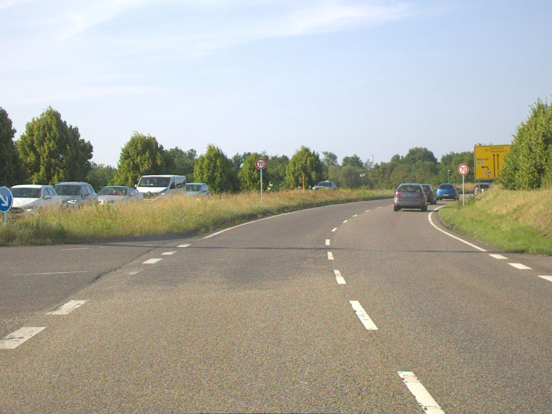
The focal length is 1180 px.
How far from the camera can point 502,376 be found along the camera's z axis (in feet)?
32.0

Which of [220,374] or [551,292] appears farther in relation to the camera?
[551,292]

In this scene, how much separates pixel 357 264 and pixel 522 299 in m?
6.78

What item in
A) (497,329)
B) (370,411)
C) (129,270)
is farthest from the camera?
(129,270)

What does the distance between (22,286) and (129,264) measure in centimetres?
497

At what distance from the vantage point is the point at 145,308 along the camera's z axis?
14348mm

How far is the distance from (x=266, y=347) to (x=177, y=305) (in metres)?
3.94

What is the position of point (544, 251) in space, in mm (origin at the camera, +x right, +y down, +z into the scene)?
(6226, 1030, 27524)

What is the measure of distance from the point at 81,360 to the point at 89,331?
194cm

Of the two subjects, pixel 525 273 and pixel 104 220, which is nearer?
pixel 525 273

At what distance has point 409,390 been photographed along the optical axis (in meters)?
8.89

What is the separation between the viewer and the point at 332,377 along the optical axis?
946cm

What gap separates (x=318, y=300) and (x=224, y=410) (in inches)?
304

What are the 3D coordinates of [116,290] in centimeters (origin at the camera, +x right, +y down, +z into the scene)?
(-227, 118, 1680)

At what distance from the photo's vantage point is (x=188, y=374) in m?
9.52

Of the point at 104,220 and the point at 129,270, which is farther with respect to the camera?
the point at 104,220

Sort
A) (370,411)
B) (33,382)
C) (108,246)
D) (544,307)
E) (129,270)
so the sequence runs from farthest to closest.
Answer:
(108,246), (129,270), (544,307), (33,382), (370,411)

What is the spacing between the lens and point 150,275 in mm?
19517

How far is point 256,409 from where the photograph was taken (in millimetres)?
8076

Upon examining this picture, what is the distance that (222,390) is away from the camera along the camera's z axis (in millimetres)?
8772

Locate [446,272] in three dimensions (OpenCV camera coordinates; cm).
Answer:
(306, 116, 2131)

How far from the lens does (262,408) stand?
8070 millimetres

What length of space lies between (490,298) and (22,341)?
740cm
